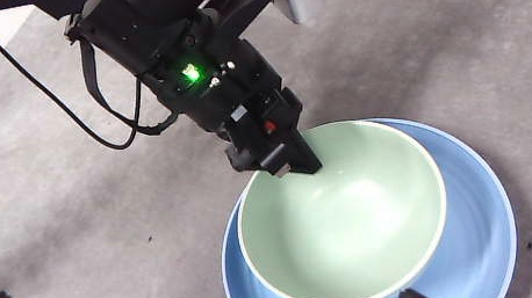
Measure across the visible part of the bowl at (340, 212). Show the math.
Physical size ≈ 13.6 cm
Edge pixels: (266, 286), (425, 149)
Apparent size = sqrt((425 - 266)^2 + (286 - 149)^2) = 210 px
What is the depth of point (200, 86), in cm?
31.6
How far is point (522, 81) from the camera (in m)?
0.39
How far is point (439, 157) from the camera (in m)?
0.37
